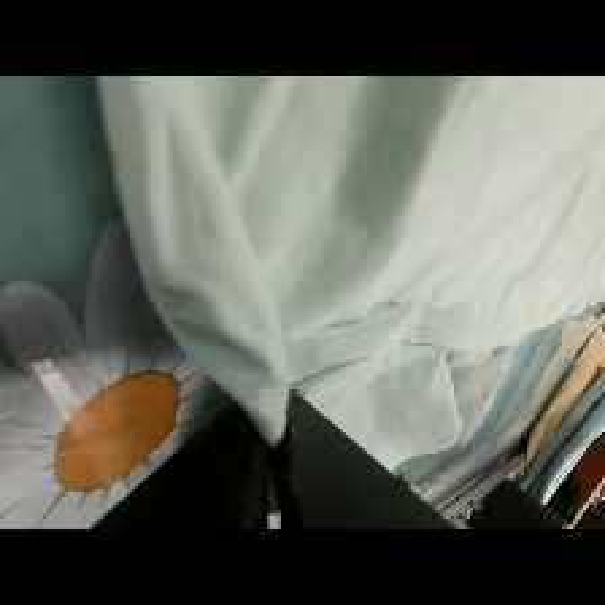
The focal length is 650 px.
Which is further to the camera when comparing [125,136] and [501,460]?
[501,460]

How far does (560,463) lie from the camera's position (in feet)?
2.386

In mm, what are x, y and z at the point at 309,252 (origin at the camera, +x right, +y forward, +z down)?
(8, 197, -18)

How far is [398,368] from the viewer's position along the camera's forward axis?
11.69 inches

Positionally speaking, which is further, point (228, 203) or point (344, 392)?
point (344, 392)

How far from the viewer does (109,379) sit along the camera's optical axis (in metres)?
0.159

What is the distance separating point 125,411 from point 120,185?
6.6 centimetres

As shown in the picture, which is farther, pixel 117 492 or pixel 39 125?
pixel 117 492

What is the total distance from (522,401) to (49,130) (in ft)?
1.829

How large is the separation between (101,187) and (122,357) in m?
0.047

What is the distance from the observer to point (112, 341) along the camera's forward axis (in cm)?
15.3

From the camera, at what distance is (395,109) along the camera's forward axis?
0.191 m

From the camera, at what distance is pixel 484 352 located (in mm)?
396

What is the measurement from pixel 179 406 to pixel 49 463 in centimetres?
4.1

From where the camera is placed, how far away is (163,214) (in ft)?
0.455

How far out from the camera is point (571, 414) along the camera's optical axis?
2.356 feet

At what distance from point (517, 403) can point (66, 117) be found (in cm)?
54.1

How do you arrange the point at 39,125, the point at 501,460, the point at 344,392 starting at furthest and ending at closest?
the point at 501,460 → the point at 344,392 → the point at 39,125

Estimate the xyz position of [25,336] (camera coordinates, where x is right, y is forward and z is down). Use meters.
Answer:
(-0.053, 0.134, 0.005)

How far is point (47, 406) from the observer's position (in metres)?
0.149

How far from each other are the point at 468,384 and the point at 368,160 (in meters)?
0.253

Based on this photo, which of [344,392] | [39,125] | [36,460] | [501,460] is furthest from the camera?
[501,460]

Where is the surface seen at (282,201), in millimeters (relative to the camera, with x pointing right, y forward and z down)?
(0, 175, -30)
